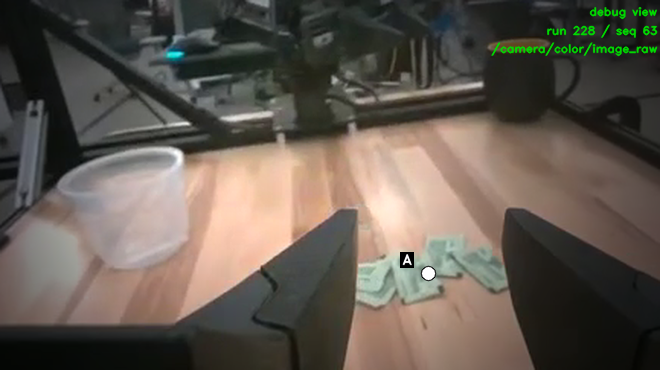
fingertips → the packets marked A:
12 in
